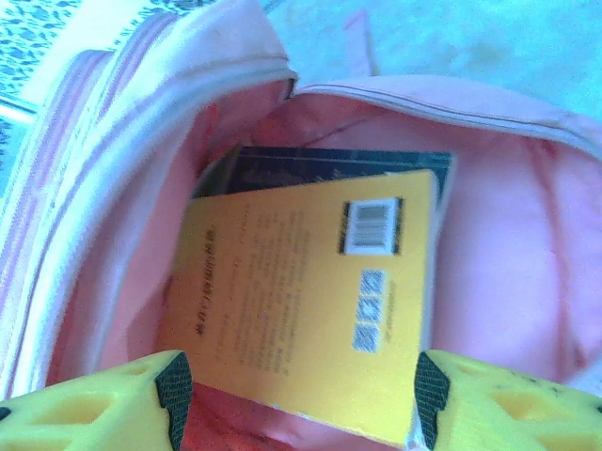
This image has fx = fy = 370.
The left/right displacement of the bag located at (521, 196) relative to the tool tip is sixteen centimetres right.
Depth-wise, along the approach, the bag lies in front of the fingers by seventeen centimetres.
